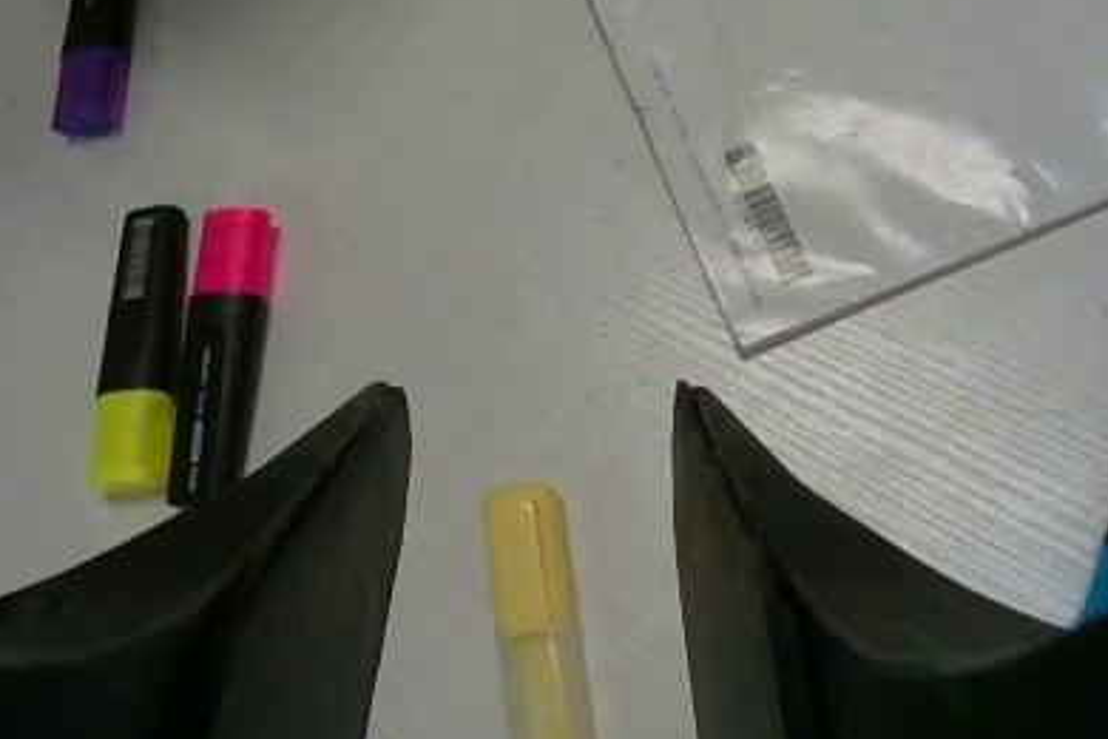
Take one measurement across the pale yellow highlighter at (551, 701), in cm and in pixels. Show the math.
Real size ≈ 2.3 cm
Endpoints: (507, 707), (586, 698)
Apparent size = √((586 − 507)² + (707 − 698)²) = 80 px
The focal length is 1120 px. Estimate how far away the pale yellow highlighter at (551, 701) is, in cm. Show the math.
Depth = focal length × real size / apparent size = 1120 × 2.3 / 80 = 32.2 cm
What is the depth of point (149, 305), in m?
0.394
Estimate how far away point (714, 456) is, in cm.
11.5
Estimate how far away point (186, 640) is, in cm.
6.8
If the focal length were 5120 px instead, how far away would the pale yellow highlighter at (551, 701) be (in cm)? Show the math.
Depth = focal length × real size / apparent size = 5120 × 2.3 / 80 = 147.2 cm
